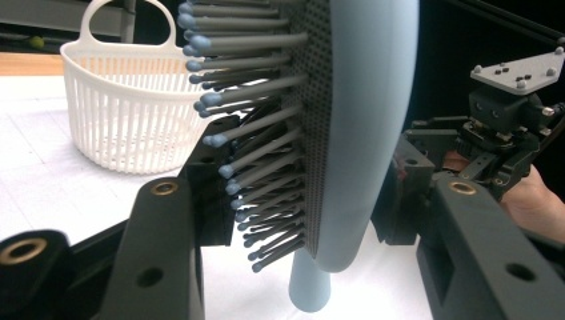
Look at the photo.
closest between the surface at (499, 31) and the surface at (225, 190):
The surface at (225, 190).
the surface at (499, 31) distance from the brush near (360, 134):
45.0 inches.
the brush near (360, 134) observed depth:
2.5 inches.
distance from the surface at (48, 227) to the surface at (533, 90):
14.8 inches.
